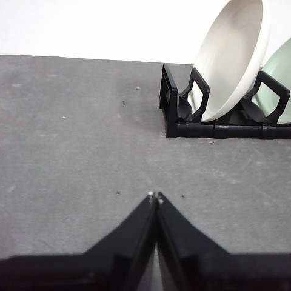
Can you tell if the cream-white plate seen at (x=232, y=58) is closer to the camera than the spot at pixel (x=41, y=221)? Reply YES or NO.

NO

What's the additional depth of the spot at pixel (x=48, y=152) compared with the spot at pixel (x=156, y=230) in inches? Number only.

9.7

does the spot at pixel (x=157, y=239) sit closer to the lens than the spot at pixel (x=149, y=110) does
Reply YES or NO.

YES

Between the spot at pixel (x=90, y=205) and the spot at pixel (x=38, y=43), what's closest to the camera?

spot at pixel (x=90, y=205)

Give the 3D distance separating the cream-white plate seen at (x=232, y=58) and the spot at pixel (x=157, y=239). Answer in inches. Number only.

14.9

